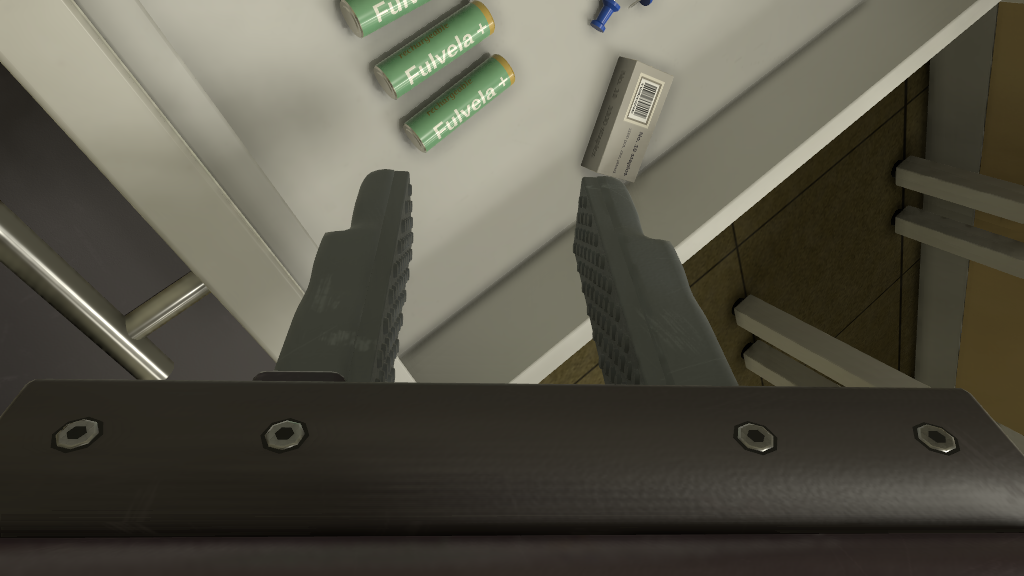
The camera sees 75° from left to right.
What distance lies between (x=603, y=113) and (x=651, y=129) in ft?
0.088

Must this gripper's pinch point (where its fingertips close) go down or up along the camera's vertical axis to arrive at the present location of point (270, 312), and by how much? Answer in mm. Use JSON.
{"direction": "down", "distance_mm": 25}

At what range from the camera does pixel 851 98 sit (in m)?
0.340

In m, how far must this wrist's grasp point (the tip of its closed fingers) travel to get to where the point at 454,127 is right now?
0.121

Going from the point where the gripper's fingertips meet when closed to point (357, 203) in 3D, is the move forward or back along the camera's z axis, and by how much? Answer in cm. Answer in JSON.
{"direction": "back", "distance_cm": 2.1}

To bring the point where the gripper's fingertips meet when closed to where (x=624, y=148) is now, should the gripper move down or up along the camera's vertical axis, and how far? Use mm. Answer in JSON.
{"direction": "up", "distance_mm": 49}

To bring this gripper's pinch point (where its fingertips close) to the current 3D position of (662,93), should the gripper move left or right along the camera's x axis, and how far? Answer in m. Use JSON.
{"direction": "right", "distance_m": 0.077}

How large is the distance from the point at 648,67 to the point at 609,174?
0.052 m

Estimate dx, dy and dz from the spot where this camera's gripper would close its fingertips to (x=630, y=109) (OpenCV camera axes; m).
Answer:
(0.060, -0.066, 0.156)

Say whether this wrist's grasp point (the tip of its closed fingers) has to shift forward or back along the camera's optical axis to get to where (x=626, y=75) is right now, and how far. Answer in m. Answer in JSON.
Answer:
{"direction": "forward", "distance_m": 0.151}

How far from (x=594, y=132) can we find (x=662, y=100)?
0.037 m

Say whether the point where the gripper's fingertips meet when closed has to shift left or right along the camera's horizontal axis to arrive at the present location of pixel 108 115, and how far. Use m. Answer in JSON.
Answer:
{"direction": "left", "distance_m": 0.083}

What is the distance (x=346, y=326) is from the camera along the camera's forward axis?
0.105 metres

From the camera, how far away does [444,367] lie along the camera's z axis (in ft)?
1.006

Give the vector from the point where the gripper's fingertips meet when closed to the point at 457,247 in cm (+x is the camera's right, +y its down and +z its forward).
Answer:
(-2.1, 0.0, 15.1)

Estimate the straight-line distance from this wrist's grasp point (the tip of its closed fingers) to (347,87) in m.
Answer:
0.124

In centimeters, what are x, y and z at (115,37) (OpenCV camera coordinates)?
(-9.5, -6.0, 16.2)

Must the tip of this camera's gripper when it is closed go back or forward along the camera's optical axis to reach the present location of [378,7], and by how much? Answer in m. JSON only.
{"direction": "forward", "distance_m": 0.073}

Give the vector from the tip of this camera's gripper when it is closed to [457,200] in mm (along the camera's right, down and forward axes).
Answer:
(-20, -21, 140)

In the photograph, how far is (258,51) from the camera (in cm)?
23.4
